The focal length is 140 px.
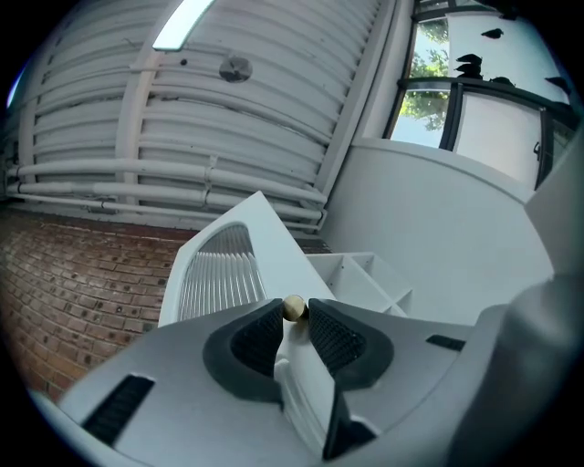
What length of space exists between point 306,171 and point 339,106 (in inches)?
32.58

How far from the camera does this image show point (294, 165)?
4.420 feet

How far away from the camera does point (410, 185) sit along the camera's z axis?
0.736 meters

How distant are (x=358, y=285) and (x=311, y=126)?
1.430m

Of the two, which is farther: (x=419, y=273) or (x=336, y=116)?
(x=336, y=116)

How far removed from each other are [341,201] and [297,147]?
27.61 inches

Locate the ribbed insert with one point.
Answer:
(214, 273)

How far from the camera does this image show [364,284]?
545 millimetres

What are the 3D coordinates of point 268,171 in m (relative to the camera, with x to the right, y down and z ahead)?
(-0.243, -0.595, 1.281)

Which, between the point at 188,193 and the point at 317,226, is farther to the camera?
the point at 317,226

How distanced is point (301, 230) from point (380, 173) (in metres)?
0.948

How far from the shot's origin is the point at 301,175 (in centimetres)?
143.4

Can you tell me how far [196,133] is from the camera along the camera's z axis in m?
0.851

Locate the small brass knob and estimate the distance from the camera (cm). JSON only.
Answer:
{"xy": [295, 308], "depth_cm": 10.5}

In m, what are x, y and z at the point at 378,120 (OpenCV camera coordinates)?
(0.846, -1.107, 1.027)

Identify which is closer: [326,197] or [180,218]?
[180,218]

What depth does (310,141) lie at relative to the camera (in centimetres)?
127.8

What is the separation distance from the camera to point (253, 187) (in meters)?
0.907

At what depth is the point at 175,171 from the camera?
2.142 ft
